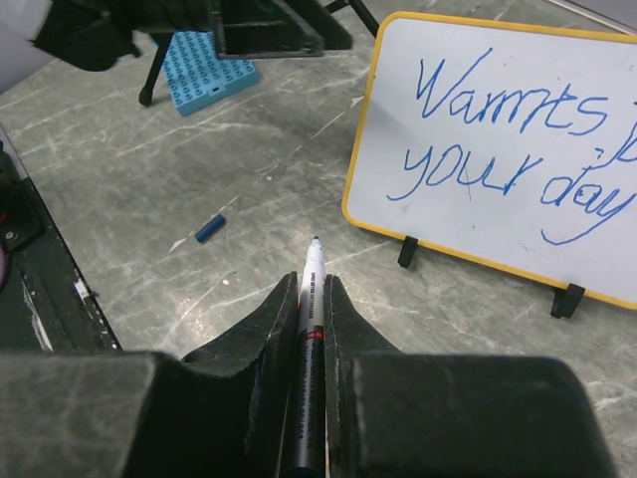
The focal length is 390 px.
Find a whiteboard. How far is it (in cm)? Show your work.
Pixel: (494, 154)
Edge pixels: (488, 265), (513, 23)
Apparent size = sqrt((513 - 488)**2 + (265 - 23)**2) = 243 px
Actual size ~ 21.4 cm
Distance = focal length * actual size / apparent size = 390 * 21.4 / 243 = 34.3 cm
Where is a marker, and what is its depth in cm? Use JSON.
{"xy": [304, 435], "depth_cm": 9.2}
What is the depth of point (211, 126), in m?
0.556
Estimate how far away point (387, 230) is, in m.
0.412
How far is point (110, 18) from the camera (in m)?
0.342
